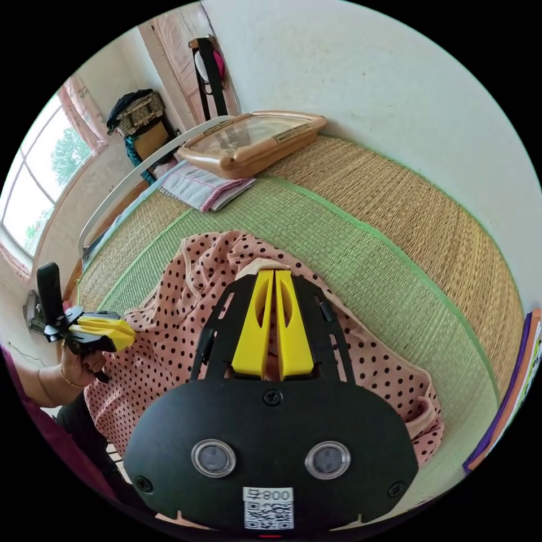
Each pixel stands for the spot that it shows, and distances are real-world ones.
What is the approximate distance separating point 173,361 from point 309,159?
0.473 meters

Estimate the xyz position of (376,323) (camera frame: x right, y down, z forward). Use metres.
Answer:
(0.125, 0.059, 0.163)

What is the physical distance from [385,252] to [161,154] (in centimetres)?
75.1

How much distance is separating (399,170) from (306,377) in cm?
44.8

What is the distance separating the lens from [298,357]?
0.063 metres

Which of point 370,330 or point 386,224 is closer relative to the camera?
point 370,330

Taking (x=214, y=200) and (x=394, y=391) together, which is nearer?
(x=394, y=391)

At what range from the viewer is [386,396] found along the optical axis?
12.3 centimetres

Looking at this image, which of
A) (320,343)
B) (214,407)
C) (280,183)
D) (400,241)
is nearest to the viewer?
(214,407)

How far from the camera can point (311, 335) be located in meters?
0.072

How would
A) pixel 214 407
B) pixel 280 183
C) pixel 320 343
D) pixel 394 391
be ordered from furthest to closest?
pixel 280 183, pixel 394 391, pixel 320 343, pixel 214 407

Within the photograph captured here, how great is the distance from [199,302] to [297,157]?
1.245 ft

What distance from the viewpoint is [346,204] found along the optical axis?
238mm

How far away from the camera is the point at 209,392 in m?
0.044

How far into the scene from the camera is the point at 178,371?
174 millimetres

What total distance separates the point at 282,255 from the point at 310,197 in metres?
0.132

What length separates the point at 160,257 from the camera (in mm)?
277

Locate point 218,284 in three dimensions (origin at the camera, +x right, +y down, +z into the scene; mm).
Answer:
(-74, 12, 207)

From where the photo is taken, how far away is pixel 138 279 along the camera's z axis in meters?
0.267

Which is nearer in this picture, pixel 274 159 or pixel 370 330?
pixel 370 330

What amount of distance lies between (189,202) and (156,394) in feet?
1.235

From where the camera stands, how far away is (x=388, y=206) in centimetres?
22.1

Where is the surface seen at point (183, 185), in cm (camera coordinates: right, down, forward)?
(-23.5, -23.5, 33.8)
